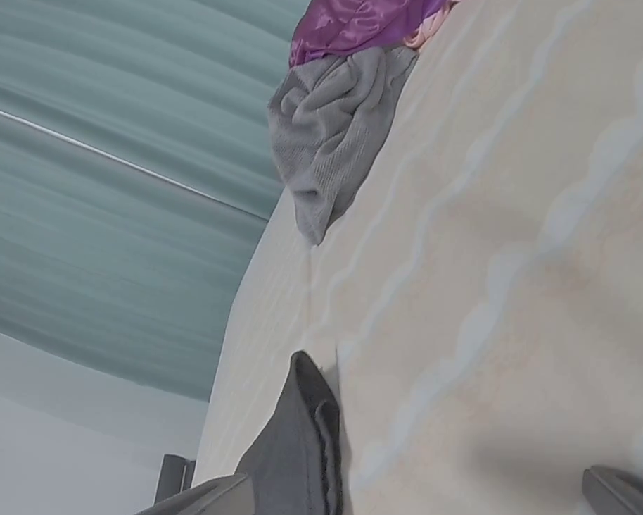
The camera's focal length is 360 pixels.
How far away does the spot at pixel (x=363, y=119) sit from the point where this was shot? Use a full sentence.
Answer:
From the lens, the spot at pixel (x=363, y=119) is about 0.344 m away.
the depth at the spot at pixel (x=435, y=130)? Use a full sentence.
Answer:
Along the camera's viewing axis, the spot at pixel (x=435, y=130) is 0.231 m out.
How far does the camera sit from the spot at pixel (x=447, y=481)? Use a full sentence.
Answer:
From where the picture was taken, the spot at pixel (x=447, y=481) is about 0.105 m away.
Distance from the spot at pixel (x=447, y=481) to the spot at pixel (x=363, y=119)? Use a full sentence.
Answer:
The distance from the spot at pixel (x=363, y=119) to the spot at pixel (x=447, y=481) is 0.317 m.
